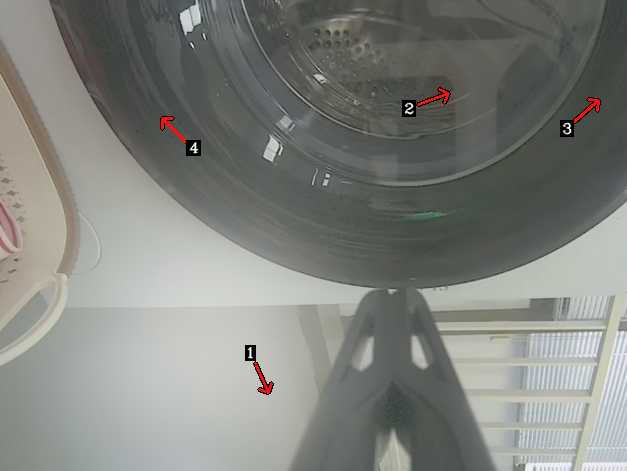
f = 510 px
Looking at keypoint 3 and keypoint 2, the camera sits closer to keypoint 3.
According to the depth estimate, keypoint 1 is one hundred forty-three centimetres from the camera.
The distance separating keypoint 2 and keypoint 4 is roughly twenty-four centimetres.
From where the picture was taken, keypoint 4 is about forty-four centimetres away.
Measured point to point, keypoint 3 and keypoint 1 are one hundred twenty-five centimetres apart.
